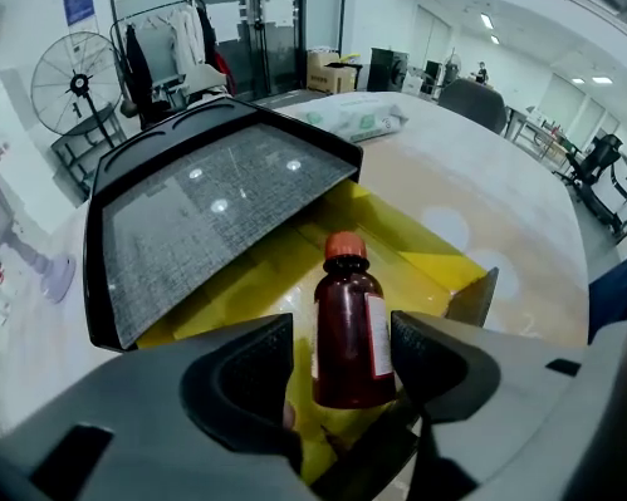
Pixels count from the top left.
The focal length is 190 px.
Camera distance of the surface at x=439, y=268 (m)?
0.150 m
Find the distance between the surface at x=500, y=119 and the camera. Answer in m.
0.616 m
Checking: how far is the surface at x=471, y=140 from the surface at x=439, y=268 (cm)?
44.1 cm
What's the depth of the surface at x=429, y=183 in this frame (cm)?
23.7 cm
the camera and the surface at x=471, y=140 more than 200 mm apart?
Yes
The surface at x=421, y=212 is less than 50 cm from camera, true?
Yes
